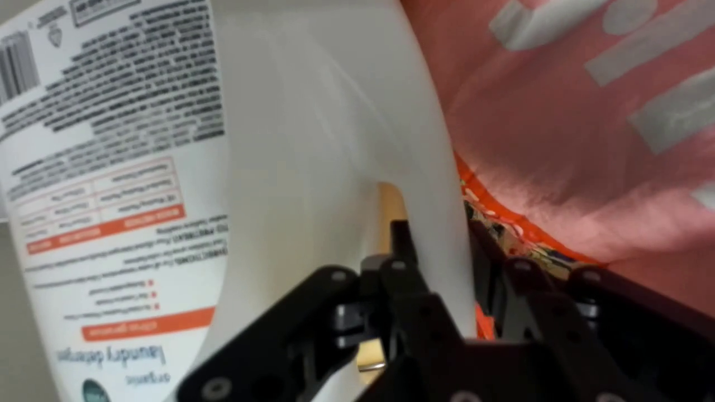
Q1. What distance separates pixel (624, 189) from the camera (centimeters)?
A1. 13.2

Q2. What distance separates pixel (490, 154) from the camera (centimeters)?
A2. 16.3

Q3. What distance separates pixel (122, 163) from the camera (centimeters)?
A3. 12.4

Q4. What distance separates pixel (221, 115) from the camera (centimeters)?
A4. 12.6

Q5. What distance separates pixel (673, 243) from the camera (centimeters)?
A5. 12.7

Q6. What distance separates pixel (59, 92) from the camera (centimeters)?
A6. 12.6

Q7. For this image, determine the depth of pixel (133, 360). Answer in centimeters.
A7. 13.1

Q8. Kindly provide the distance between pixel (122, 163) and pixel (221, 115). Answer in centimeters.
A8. 3.3

